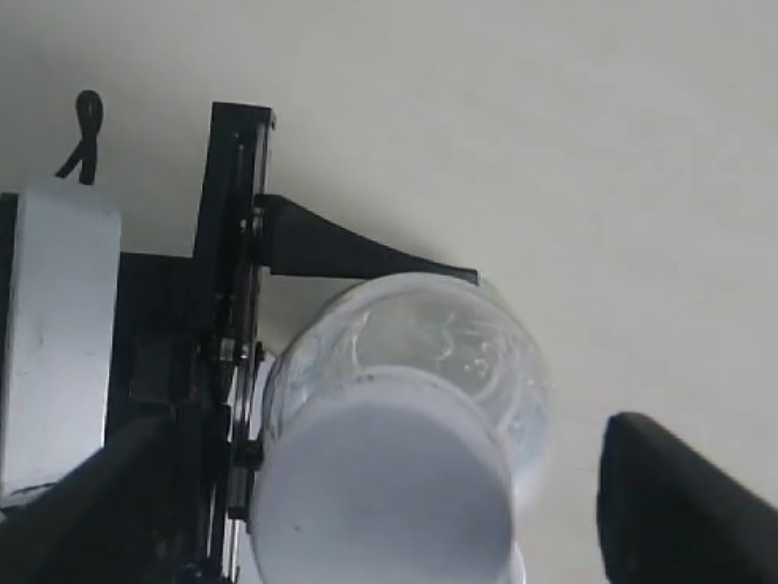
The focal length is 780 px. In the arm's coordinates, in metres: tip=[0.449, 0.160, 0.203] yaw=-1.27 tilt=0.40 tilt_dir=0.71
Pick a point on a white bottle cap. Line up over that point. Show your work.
White bottle cap: at (381, 519)
Spot straight below the gripper: (395, 474)
Gap right in the picture ≈ -0.001 m
Gap up in the picture ≈ -0.005 m
Picture right, in the arm's axes = (cos(yaw), sin(yaw)) = (cos(-1.27), sin(-1.27)) = (0.296, -0.955)
Picture up, in the arm's axes = (-sin(yaw), cos(yaw)) = (0.955, 0.296)
Move = gap right × picture right + gap up × picture up = -0.001 × (0.296, -0.955) + (-0.005) × (0.955, 0.296) = (-0.005, -0.001) m
Goal = tip + move = (0.449, 0.160) + (-0.005, -0.001) = (0.444, 0.159) m
Distance to move = √((-0.005)² + (-0.001)²) = 0.005 m
Lined up before the move (within 0.02 m)? 0.005 < 0.02, so yes
